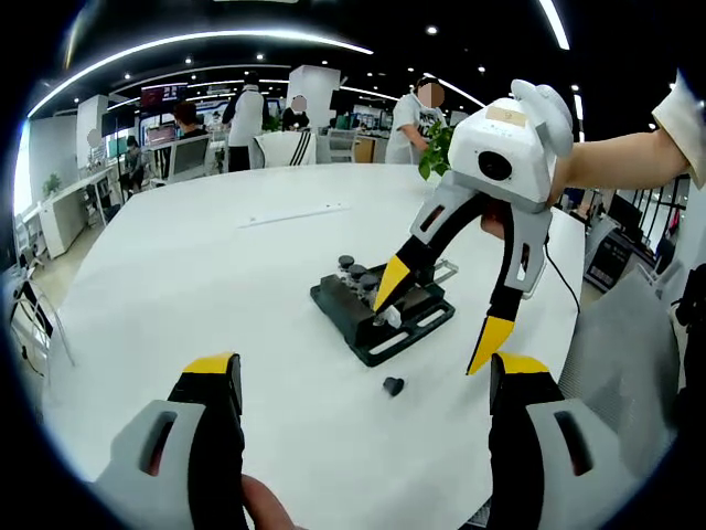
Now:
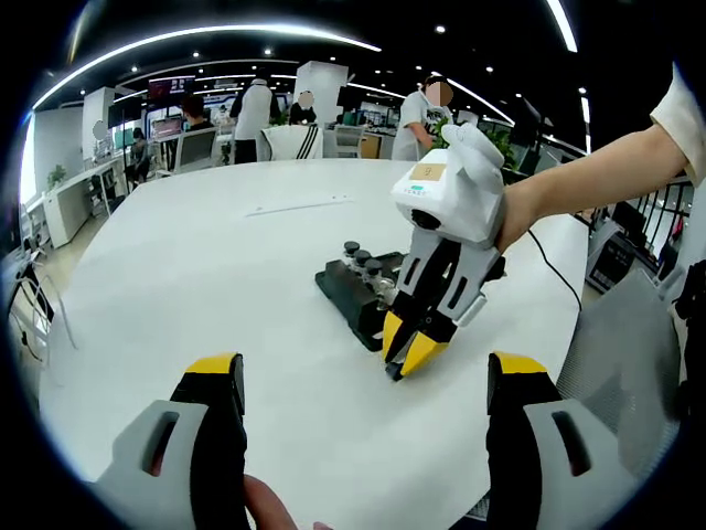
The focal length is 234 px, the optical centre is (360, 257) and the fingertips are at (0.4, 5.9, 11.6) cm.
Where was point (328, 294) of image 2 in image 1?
[323, 309]
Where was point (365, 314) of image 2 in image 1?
[362, 330]
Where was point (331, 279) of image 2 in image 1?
[326, 294]
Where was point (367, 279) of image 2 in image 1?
[363, 295]
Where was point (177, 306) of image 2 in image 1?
[172, 320]
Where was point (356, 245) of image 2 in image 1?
[351, 260]
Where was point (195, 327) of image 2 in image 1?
[191, 340]
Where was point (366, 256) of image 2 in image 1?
[361, 271]
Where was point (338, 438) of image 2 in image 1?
[336, 451]
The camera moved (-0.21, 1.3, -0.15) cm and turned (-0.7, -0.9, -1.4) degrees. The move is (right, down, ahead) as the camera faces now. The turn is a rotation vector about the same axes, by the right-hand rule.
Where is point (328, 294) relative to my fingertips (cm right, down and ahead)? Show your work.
Same point in image 1: (323, 309)
Lens distortion: too large to triangulate
Estimated depth ≈ 28.5 cm
Right of the camera ≈ -4.1 cm
Down from the camera ≈ 4.6 cm
From the fingertips = (right, down, depth) − fingertips = (-4.1, 4.6, 28.5) − (0.4, 5.9, 11.6) = (-4.5, -1.3, 16.9) cm
Is that point where the fingertips would close? no
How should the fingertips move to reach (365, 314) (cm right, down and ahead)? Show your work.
Same point in image 1: (362, 330)
Lens distortion: too large to triangulate
Estimated depth ≈ 23.3 cm
Right of the camera = (x − centre x) × depth / focal length = (365 − 360) × 23.3 / 234 = 0.5 cm
Down from the camera = (y − centre y) × depth / focal length = (314 − 257) × 23.3 / 234 = 5.7 cm
From the fingertips = (right, down, depth) − fingertips = (0.5, 5.7, 23.3) − (0.4, 5.9, 11.6) = (0.1, -0.2, 11.7) cm
Is that point where the fingertips would close? no
